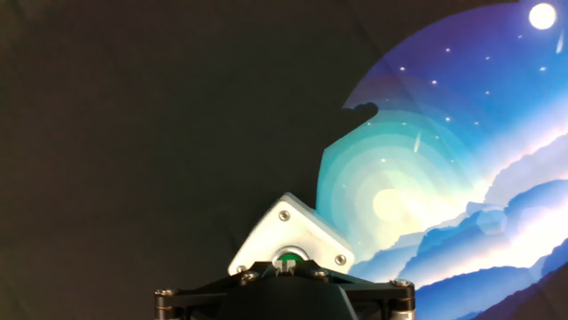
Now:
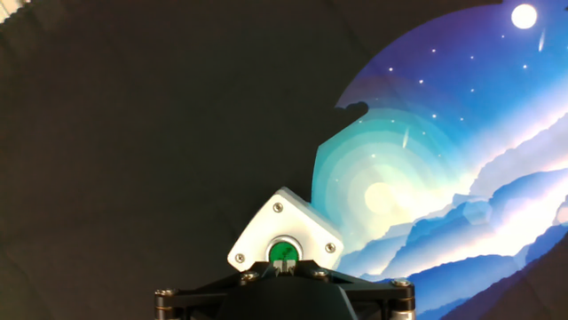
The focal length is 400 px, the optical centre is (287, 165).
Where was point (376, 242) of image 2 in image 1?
[385, 252]
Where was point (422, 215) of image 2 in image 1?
[435, 224]
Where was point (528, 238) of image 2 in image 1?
[544, 249]
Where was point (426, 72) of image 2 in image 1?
[439, 72]
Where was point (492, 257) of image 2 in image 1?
[506, 269]
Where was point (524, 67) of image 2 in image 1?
[541, 69]
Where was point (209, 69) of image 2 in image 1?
[208, 66]
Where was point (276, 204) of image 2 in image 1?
[282, 212]
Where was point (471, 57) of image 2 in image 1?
[486, 57]
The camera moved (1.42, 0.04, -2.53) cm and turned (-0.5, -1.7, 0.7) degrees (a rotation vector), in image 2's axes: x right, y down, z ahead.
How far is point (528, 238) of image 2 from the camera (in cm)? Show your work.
Match in image 1: (544, 249)
Lens distortion: small
Corrected for the turn = (544, 249) rotated by (0.5, 1.7, -0.7) degrees = (562, 244)
Shift in x = 562 - 528 = 34 px
Pixels from centre = 562 - 287 = 275 px
Depth = (focal length · move right - pixels from centre · move ahead) / shift = (400 · 1.42 - 275 · (-2.53)) / 34 = (568 - (-695.75)) / 34 = 1263.75 / 34 = 37.2 cm
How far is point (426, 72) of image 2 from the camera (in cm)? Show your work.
Match in image 1: (439, 72)
Lens distortion: small
Corrected for the turn = (439, 72) rotated by (0.5, 1.7, -0.7) degrees = (452, 65)
Shift in x = 452 - 426 = 26 px
Pixels from centre = 452 - 287 = 165 px
Depth = (focal length · move right - pixels from centre · move ahead) / shift = (400 · 1.42 - 165 · (-2.53)) / 26 = (568 - (-417.45)) / 26 = 985.45 / 26 = 37.9 cm
